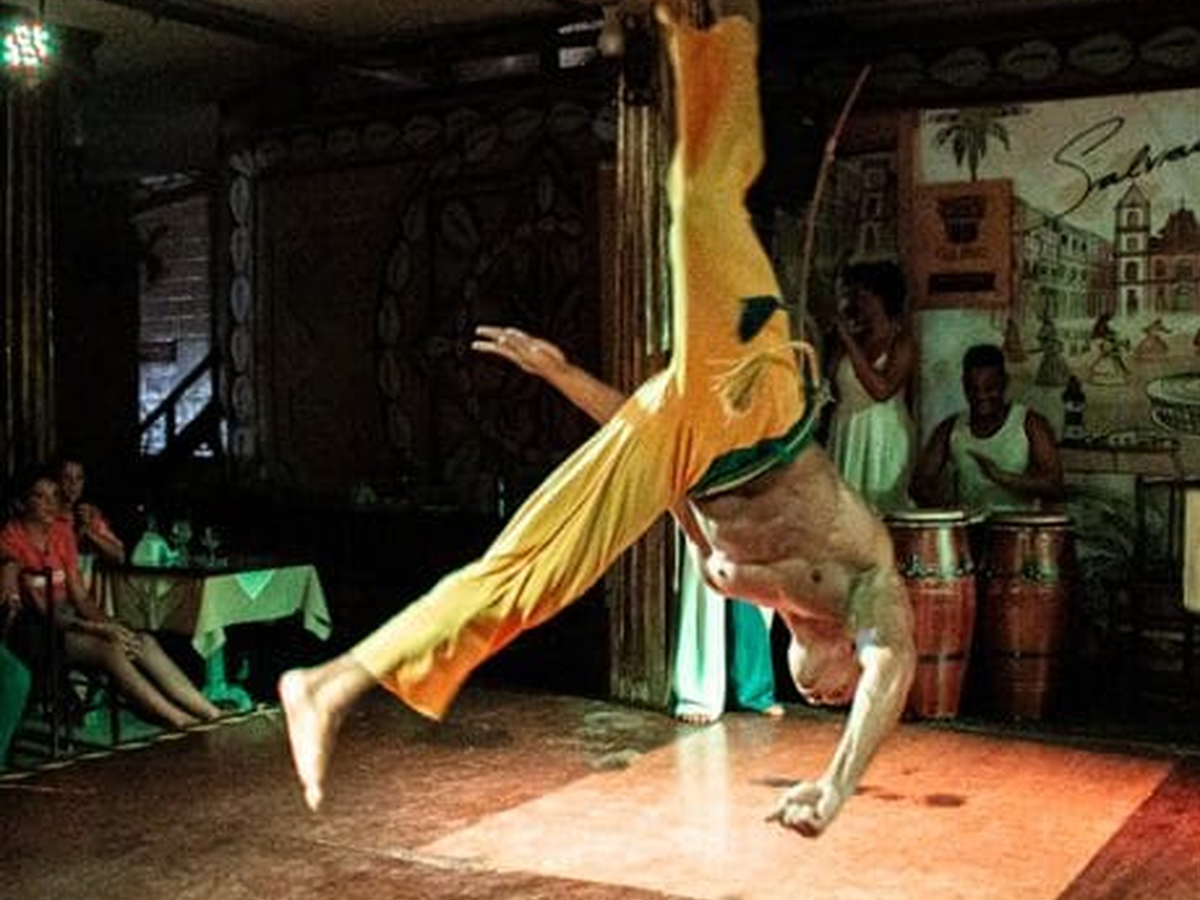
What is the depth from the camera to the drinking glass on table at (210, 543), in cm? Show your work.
Edge pixels: (210, 524), (212, 567)
Real size across the view ≈ 19.9 cm
Size in pixels = √((212 - 210)² + (567 - 524)²) = 43 px
Focal length ≈ 1660 px
Depth = focal length × real size / size in pixels = 1660 × 19.9 / 43 = 768.2 cm
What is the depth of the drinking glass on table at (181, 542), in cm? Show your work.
Edge pixels: (182, 518), (182, 566)
Real size across the view ≈ 22.3 cm
Size in pixels = 566 - 518 = 48 px
Depth = focal length × real size / size in pixels = 1660 × 22.3 / 48 = 771.2 cm
